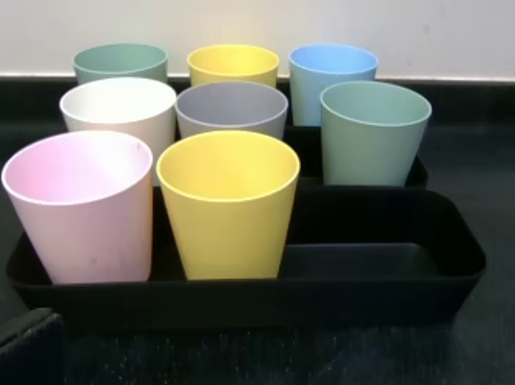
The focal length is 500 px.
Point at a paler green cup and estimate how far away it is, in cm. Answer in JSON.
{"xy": [386, 147], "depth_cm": 34.1}
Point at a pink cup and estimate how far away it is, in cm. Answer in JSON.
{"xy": [77, 177], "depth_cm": 30.1}
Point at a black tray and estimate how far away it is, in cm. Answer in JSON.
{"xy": [383, 262], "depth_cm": 34.8}
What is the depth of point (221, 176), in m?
0.318
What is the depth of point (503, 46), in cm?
53.1
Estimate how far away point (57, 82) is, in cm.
50.3
